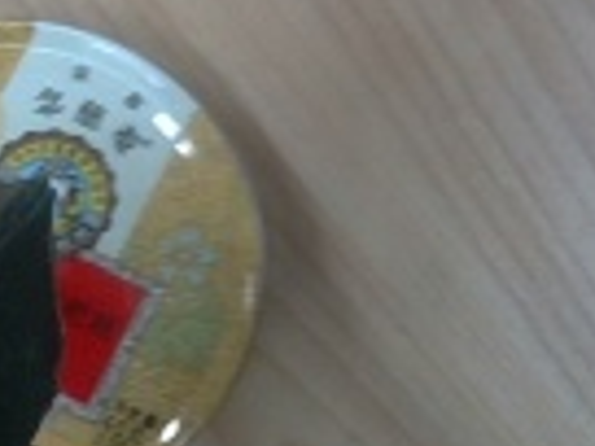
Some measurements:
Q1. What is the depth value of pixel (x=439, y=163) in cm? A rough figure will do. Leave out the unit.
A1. 16

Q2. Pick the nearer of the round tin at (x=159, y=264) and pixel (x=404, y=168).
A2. round tin at (x=159, y=264)

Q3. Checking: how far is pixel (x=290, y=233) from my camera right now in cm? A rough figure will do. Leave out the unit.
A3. 16

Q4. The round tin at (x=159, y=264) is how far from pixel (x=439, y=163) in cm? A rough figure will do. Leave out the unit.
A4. 5

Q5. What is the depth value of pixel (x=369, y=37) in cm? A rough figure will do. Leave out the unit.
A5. 16

